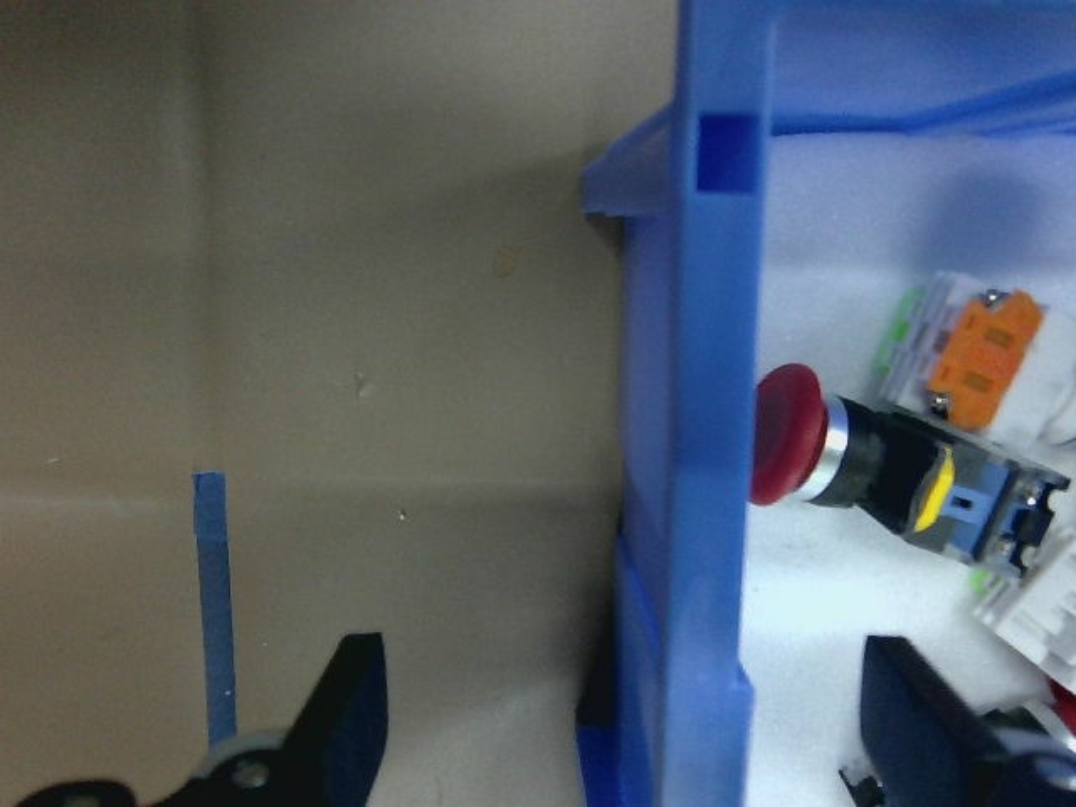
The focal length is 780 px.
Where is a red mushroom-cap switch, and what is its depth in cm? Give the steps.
Position in the image: (791, 407)
Edges: (786, 495), (794, 364)
Apparent size = sqrt((794 - 786)^2 + (495 - 364)^2) = 131 px
True size ≈ 3.5 cm
Depth = focal length * true size / apparent size = 780 * 3.5 / 131 = 20.8 cm
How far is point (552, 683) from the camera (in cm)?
26.2
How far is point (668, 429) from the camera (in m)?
0.110
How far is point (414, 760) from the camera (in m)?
0.267
